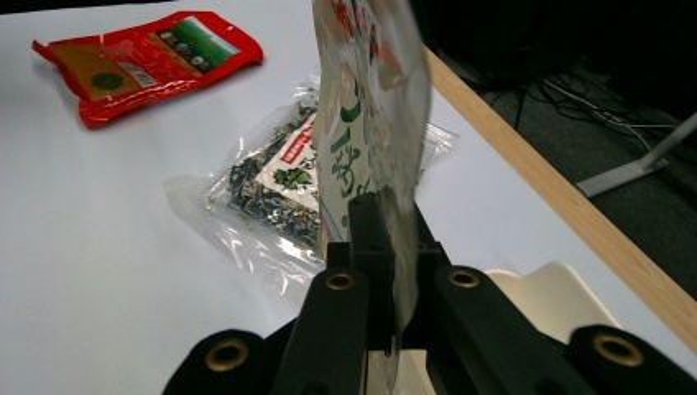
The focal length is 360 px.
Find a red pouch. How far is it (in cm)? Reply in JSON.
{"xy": [127, 68], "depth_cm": 39.7}
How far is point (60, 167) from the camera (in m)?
0.331
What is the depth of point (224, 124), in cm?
38.9
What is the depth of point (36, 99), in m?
0.375
